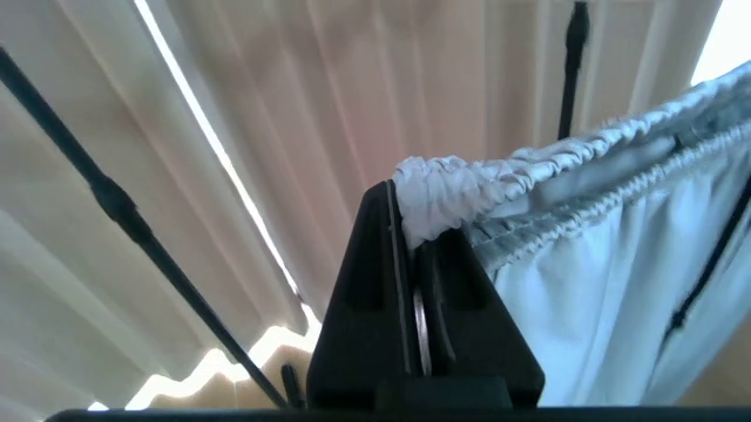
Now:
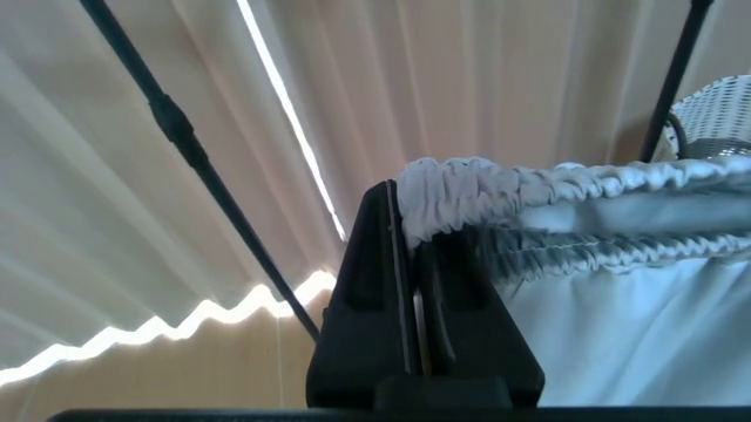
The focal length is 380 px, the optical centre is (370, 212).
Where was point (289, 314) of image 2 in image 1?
[246, 378]
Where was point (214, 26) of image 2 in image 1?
[151, 100]
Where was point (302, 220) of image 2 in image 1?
[252, 278]
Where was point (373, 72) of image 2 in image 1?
[310, 131]
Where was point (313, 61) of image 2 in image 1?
[252, 126]
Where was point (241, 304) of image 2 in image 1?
[194, 373]
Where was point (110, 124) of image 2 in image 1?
[42, 201]
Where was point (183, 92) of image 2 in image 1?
[122, 163]
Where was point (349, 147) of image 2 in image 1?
[293, 202]
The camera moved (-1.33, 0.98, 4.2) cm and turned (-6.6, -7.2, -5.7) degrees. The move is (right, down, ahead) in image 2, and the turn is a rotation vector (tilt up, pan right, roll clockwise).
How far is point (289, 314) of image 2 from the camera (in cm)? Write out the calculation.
Match in image 1: (246, 378)
Lens distortion: small
Corrected for the turn = (246, 378) rotated by (6.6, 7.2, 5.7) degrees = (288, 314)
Parallax in x = 288 - 289 = -1 px, too small to triangulate
Estimated depth ≈ 124.2 cm
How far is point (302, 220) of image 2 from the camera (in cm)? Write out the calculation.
Match in image 1: (252, 278)
Lens distortion: small
Corrected for the turn = (252, 278) rotated by (6.6, 7.2, 5.7) degrees = (300, 223)
Parallax in y = 223 - 220 = 3 px, too small to triangulate
Estimated depth ≈ 109.0 cm
